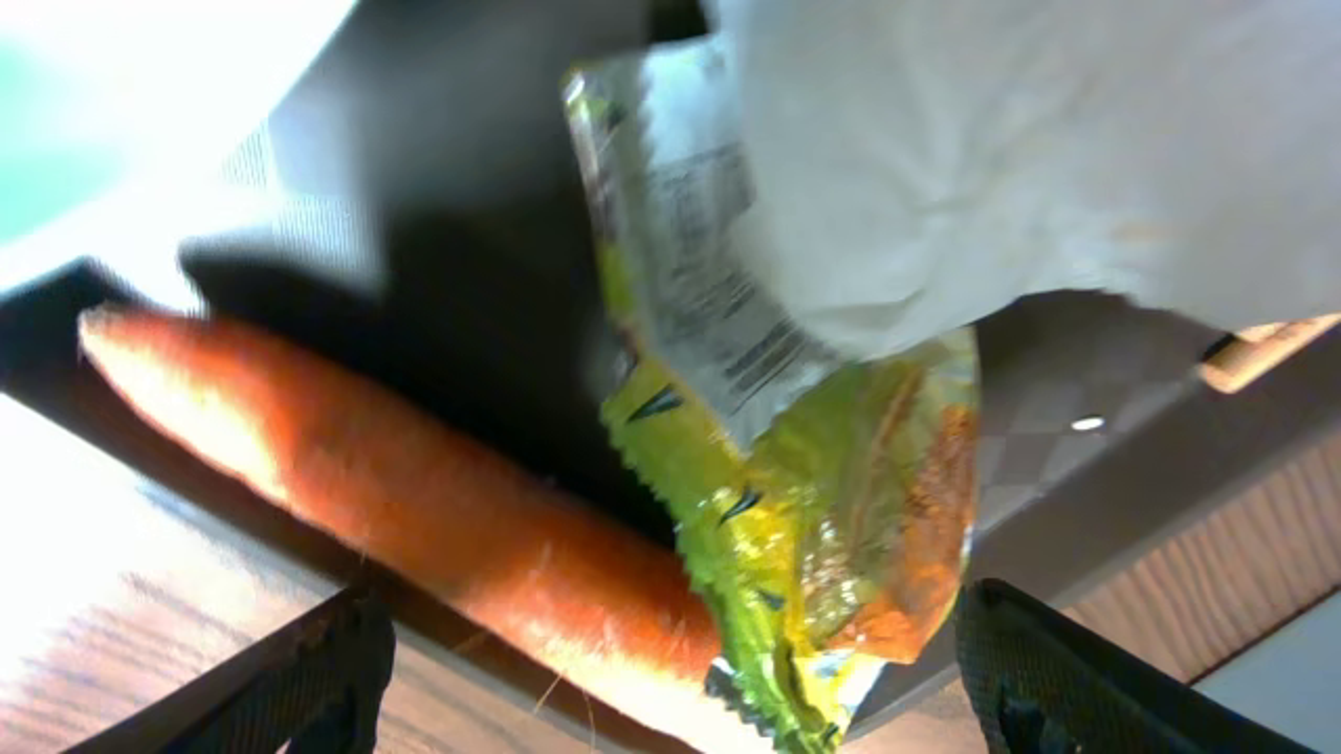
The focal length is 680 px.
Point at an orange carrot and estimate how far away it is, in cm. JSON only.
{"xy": [388, 480], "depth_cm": 8.8}
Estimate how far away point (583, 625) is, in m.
0.100
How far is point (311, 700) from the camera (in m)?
0.075
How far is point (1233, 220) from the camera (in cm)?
7.8
